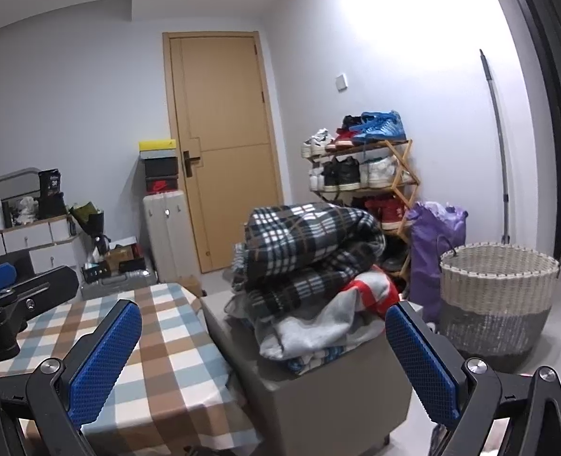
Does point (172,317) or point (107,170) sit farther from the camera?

point (107,170)

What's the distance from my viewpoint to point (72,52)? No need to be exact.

5 feet

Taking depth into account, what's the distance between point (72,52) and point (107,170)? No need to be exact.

4 feet

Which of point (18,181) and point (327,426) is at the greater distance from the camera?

point (18,181)

